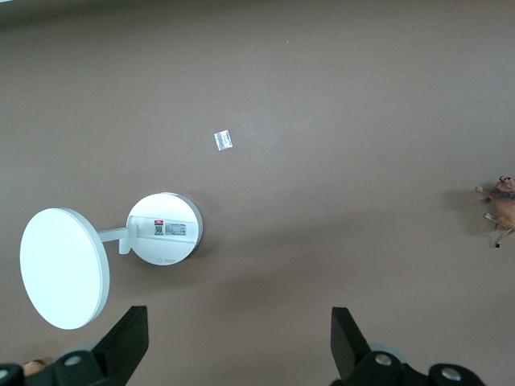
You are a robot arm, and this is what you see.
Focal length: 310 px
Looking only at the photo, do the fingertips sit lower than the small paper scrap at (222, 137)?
Yes.
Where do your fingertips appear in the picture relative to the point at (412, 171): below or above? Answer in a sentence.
In the picture, the fingertips are below the point at (412, 171).
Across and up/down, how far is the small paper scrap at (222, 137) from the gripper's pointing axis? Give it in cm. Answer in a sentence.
Shift 5.4 cm left and 13.0 cm up.
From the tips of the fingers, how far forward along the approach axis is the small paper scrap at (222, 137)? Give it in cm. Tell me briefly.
About 37.5 cm along the axis.
